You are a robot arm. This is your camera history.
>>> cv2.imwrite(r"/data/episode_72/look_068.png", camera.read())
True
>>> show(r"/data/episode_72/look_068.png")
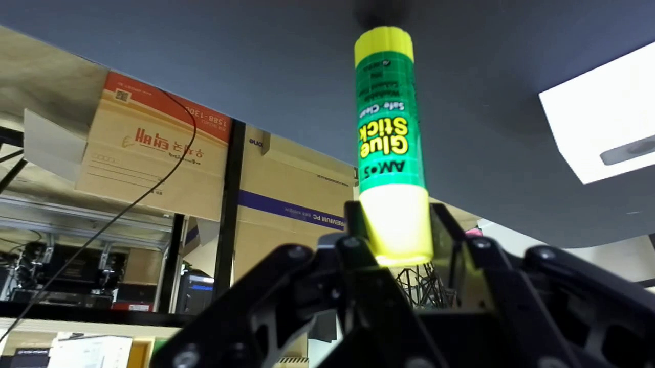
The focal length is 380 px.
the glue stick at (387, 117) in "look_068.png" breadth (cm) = 2.8
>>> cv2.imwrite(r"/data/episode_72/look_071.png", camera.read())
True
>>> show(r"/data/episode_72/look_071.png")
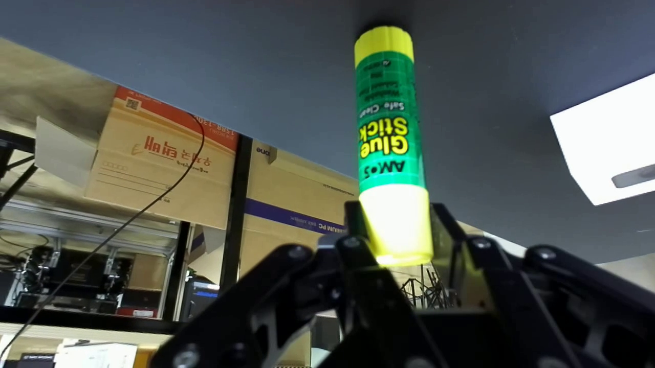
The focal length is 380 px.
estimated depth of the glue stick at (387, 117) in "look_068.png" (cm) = 16.7
